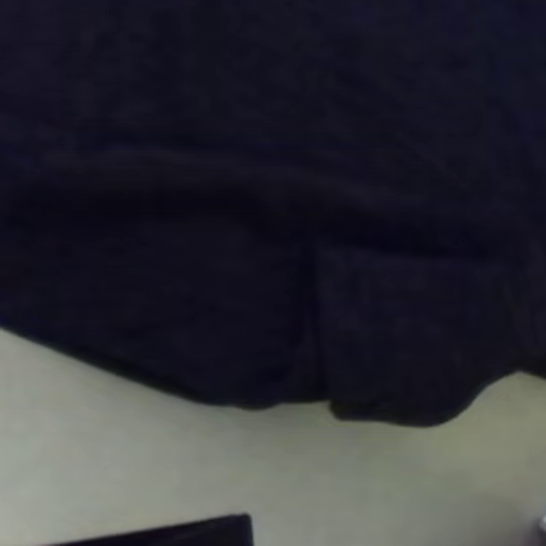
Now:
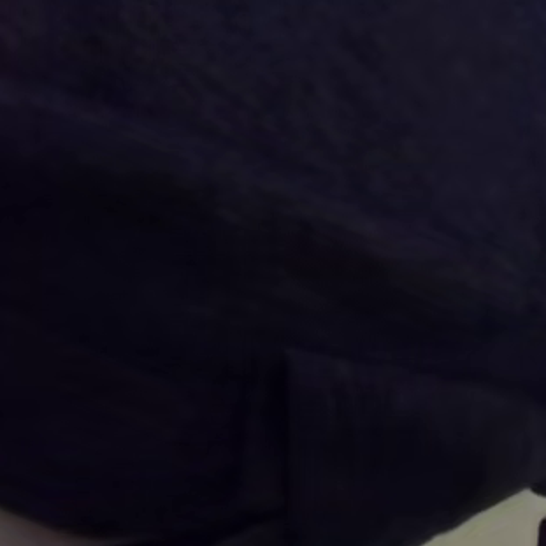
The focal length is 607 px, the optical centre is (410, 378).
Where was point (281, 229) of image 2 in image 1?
[315, 203]
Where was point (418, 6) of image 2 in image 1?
[388, 38]
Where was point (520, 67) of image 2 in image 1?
[483, 59]
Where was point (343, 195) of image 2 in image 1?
[356, 176]
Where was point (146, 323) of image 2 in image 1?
[236, 272]
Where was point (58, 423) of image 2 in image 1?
[186, 337]
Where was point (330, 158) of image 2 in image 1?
[343, 154]
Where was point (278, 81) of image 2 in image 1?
[296, 113]
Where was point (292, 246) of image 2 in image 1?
[324, 214]
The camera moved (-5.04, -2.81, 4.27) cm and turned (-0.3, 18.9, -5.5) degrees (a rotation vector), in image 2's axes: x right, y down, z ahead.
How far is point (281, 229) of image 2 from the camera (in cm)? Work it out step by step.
Match in image 1: (315, 203)
Lens distortion: too large to triangulate
Estimated depth ≈ 10.5 cm
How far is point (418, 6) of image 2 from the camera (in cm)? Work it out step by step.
Match in image 1: (388, 38)
Lens distortion: too large to triangulate
Estimated depth ≈ 10.9 cm
